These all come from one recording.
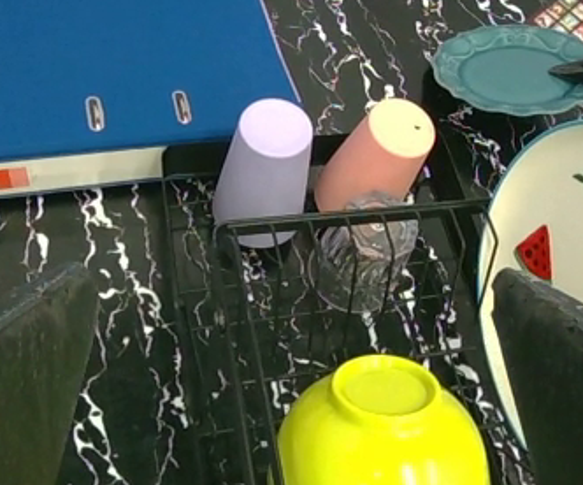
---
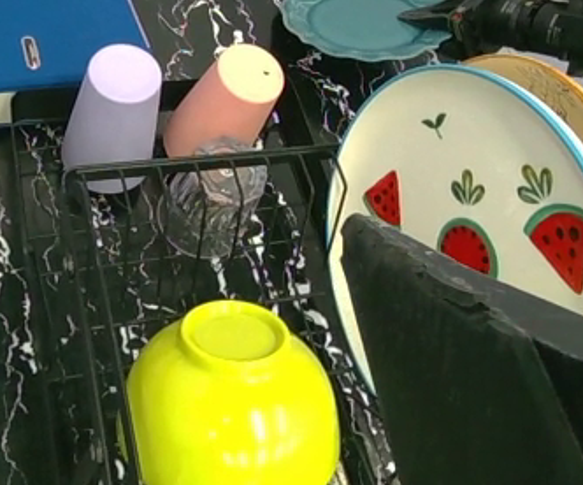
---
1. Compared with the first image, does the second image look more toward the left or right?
right
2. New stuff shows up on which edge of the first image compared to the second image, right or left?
left
